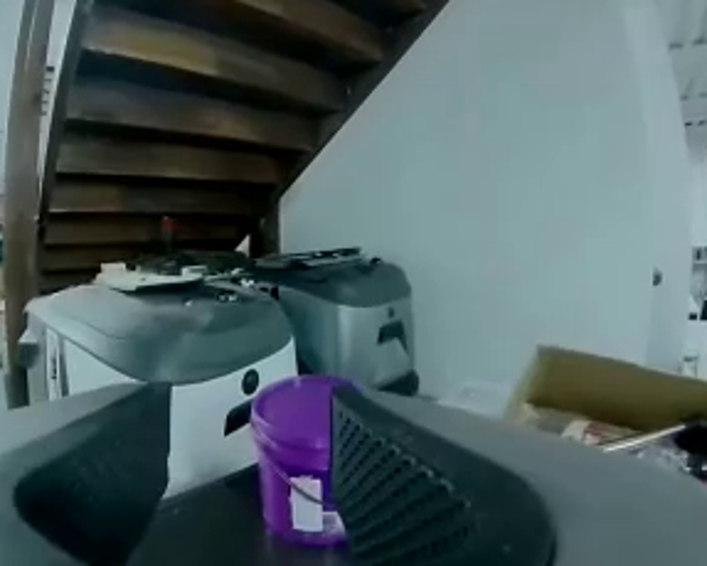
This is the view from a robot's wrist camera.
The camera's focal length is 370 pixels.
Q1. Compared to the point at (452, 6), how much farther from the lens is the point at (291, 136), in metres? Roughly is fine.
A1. 0.37

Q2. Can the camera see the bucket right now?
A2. Yep

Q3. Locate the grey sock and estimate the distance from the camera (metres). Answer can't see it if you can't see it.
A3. can't see it

